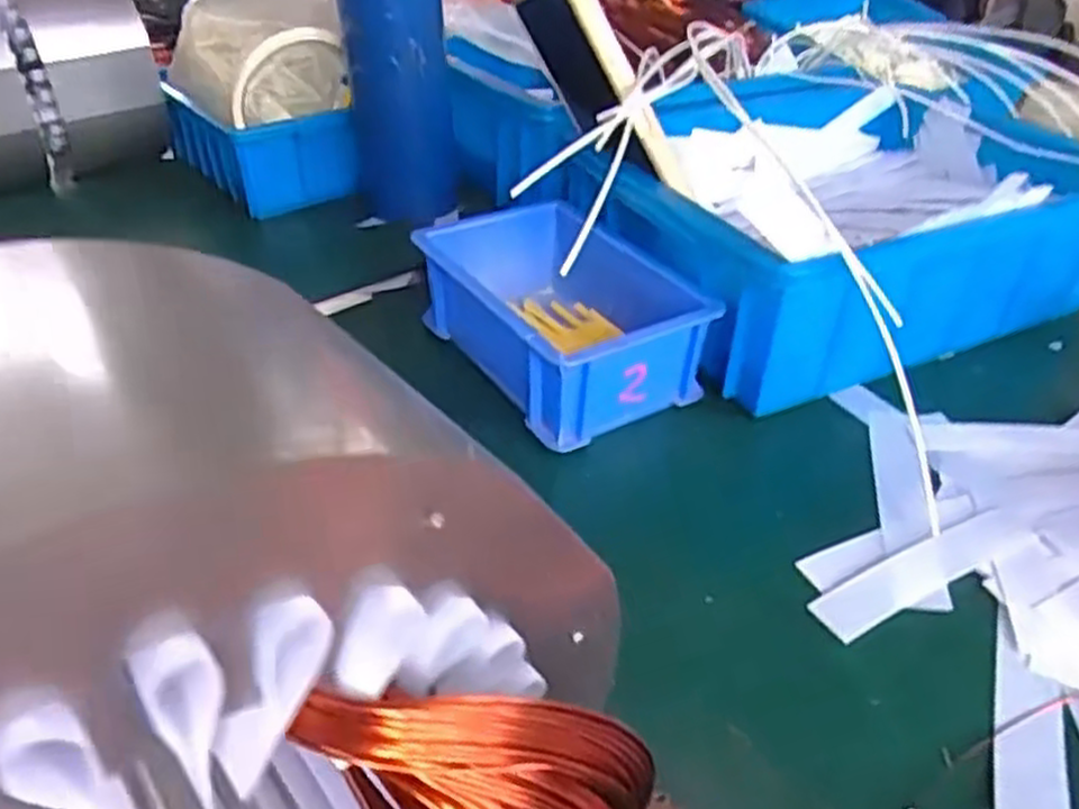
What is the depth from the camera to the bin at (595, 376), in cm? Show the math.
Edges: (415, 231), (688, 404)
True size across the line of sight ~ 16.4 cm
Apparent size = sqrt((688 - 415)**2 + (404 - 231)**2) = 323 px
Focal length ~ 840 px
Distance from the camera = focal length * true size / apparent size = 840 * 16.4 / 323 = 42.7 cm
